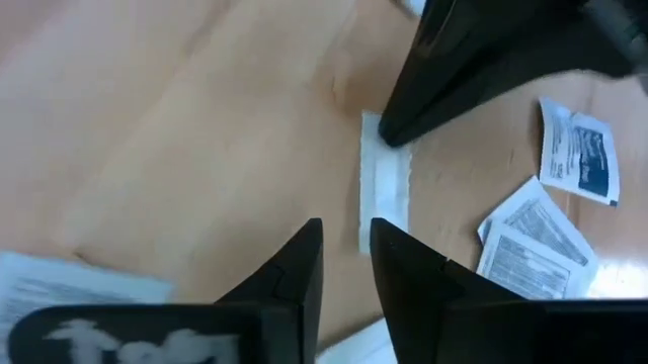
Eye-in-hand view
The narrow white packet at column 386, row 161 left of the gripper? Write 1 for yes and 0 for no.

0

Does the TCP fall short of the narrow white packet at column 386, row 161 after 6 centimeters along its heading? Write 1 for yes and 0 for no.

0

